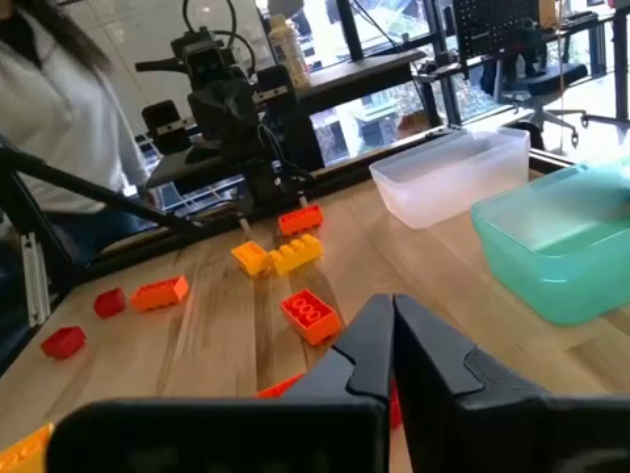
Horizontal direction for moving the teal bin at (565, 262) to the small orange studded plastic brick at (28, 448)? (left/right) left
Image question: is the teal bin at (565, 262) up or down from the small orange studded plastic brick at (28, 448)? up
